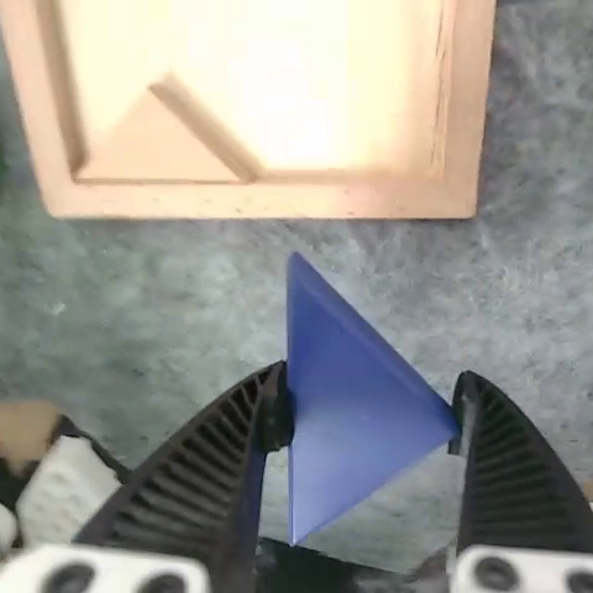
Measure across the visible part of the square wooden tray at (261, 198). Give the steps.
Real size ≈ 12.6 cm
Edges: (20, 109), (486, 109)
Apparent size = 486 - 20 = 466 px
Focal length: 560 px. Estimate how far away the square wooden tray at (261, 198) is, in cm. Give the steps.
Distance from the camera = focal length × real size / apparent size = 560 × 12.6 / 466 = 15.1 cm
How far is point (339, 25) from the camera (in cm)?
14.6
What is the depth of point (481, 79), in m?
0.149
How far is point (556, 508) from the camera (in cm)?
8.7
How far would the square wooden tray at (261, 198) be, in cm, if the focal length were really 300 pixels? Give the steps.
Distance from the camera = focal length × real size / apparent size = 300 × 12.6 / 466 = 8.1 cm
